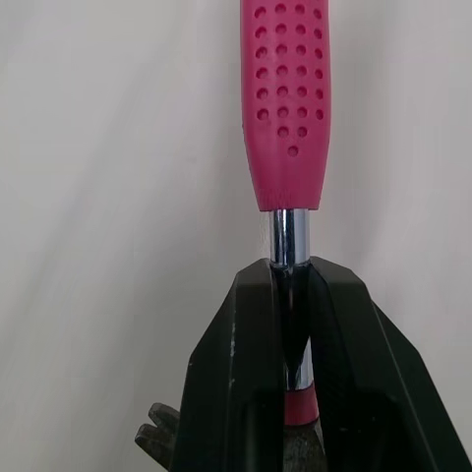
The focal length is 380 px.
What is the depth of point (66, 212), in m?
0.147
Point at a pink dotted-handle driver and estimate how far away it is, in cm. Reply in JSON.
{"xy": [286, 107], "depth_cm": 9.0}
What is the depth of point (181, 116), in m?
0.149
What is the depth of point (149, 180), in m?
0.147
